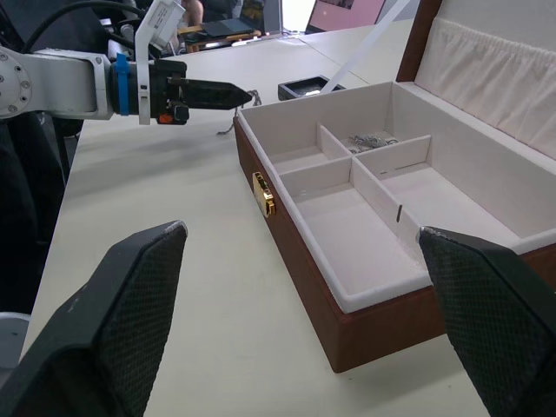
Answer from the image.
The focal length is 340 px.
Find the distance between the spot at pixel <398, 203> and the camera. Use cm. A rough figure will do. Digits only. 23
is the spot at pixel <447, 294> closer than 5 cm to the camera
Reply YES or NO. NO
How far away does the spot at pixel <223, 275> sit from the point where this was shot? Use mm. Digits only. 229
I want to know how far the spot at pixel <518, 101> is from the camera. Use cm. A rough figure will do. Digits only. 25
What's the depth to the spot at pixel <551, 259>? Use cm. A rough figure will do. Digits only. 18
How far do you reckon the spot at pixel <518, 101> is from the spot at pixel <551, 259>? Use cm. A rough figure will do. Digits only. 13
